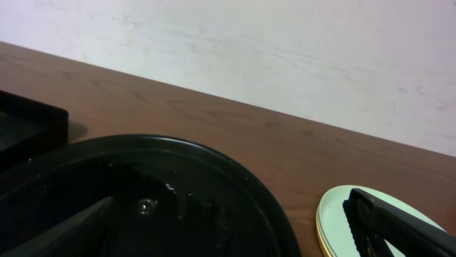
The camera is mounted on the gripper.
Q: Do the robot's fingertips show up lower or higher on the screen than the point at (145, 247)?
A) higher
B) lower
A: A)
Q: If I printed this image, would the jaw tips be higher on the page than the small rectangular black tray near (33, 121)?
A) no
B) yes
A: A)
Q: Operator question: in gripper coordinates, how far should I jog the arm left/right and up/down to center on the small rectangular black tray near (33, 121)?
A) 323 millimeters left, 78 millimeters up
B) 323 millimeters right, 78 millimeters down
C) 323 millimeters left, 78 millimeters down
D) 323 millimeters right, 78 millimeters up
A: C)
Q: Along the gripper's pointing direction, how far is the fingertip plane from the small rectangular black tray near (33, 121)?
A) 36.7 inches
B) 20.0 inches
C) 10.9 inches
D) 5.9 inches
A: C)
